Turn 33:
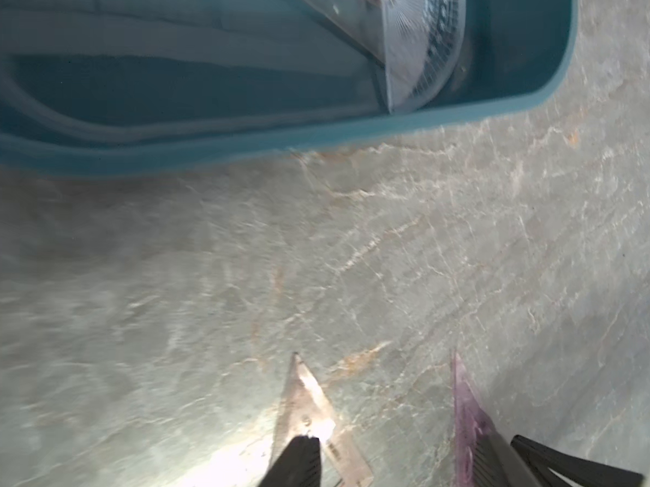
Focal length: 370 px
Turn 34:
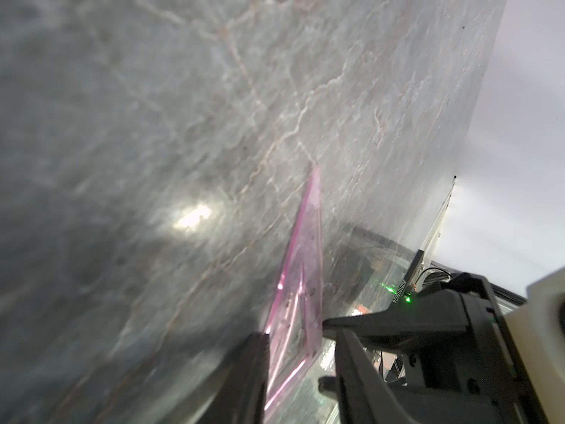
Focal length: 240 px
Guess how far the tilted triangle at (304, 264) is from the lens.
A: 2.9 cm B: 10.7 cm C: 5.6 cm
B
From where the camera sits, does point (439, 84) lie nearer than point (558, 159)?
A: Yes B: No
A
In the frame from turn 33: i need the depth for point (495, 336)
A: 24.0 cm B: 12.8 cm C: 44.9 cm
A
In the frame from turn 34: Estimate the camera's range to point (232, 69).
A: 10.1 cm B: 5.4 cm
B
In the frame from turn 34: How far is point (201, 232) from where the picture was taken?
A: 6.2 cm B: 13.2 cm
A
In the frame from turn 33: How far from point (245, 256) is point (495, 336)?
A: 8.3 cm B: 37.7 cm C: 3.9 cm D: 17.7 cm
D
